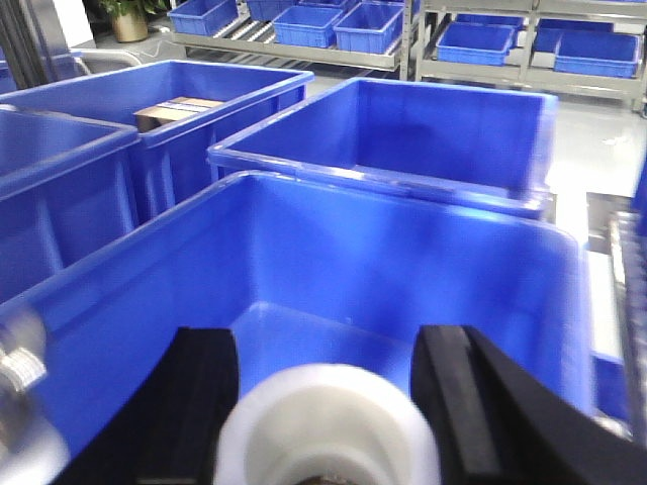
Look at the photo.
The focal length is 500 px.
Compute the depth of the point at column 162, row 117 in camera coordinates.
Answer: around 877 millimeters
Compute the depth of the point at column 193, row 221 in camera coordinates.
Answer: around 446 millimeters
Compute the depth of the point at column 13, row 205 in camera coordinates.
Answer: around 457 millimeters
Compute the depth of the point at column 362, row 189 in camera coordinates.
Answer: around 473 millimeters
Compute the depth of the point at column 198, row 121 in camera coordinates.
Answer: around 646 millimeters
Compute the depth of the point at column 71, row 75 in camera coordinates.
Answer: around 977 millimeters
